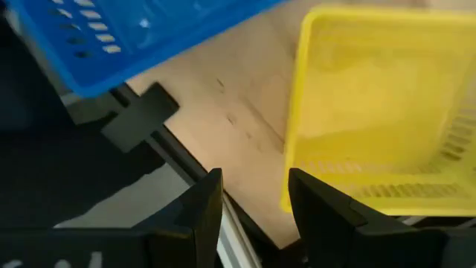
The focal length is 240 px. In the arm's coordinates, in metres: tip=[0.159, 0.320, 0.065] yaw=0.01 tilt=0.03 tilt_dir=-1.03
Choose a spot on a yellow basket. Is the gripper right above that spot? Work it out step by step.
Yellow basket: at (381, 138)
Where the gripper would land: (248, 120)
Gap right in the image: about 0.107 m
Gap up in the image: about -0.016 m
Image right, in the arm's axes = (cos(yaw), sin(yaw)) = (cos(0.01), sin(0.01)) = (1.000, 0.010)
Image up, in the arm's axes = (-sin(yaw), cos(yaw)) = (-0.010, 1.000)
Move = gap right * image right + gap up * image up = 0.107 * (1.000, 0.010) + (-0.016) * (-0.010, 1.000) = (0.107, -0.015) m
Target = tip + move = (0.159, 0.320) + (0.107, -0.015) = (0.266, 0.305) m
Distance to move = sqrt(0.107^2 + (-0.015)^2) = 0.108 m
Lined up (within 0.02 m)? 0.108 >= 0.02, so no
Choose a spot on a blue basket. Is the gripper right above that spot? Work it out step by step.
Blue basket: at (105, 38)
Where the gripper would land: (248, 120)
Gap right in the image: about -0.090 m
Gap up in the image: about 0.057 m
Image right, in the arm's axes = (cos(yaw), sin(yaw)) = (cos(0.01), sin(0.01)) = (1.000, 0.010)
Image up, in the arm's axes = (-sin(yaw), cos(yaw)) = (-0.010, 1.000)
Move = gap right * image right + gap up * image up = -0.090 * (1.000, 0.010) + 0.057 * (-0.010, 1.000) = (-0.091, 0.056) m
Target = tip + move = (0.159, 0.320) + (-0.091, 0.056) = (0.068, 0.376) m
Distance to move = sqrt((-0.091)^2 + 0.056^2) = 0.107 m
Lined up (within 0.02 m)? 0.107 >= 0.02, so no
